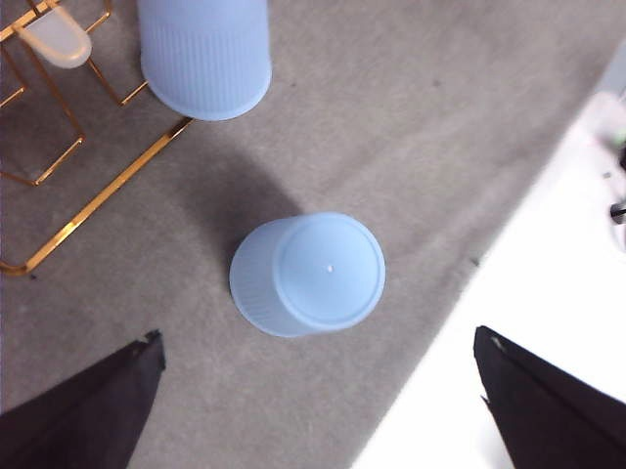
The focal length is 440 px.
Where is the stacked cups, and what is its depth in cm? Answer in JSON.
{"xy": [307, 275], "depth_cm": 21.0}
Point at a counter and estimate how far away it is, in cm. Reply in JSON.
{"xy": [411, 126], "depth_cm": 38.6}
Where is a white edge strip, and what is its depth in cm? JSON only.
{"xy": [549, 293], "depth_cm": 39.5}
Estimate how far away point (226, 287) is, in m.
0.33
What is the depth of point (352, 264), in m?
0.21
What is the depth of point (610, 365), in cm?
40.0
